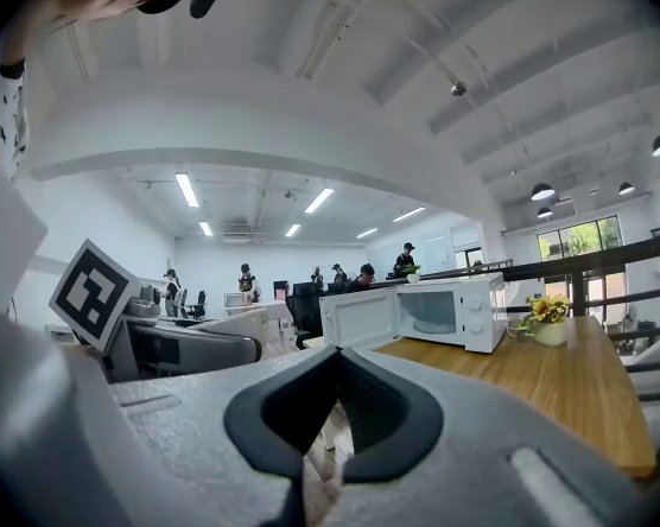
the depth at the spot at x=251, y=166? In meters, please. 1.48 meters
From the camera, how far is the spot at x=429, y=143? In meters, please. 2.66 meters
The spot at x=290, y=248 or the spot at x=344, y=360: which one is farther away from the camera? the spot at x=290, y=248
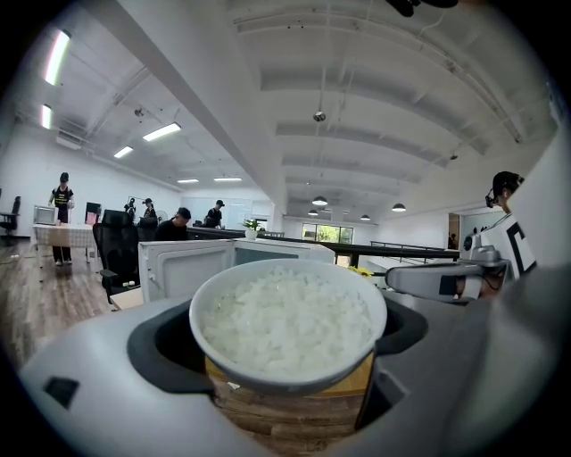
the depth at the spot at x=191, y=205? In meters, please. 4.84 meters
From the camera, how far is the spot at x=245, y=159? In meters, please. 2.01 meters
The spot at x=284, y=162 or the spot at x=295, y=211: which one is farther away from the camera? the spot at x=295, y=211
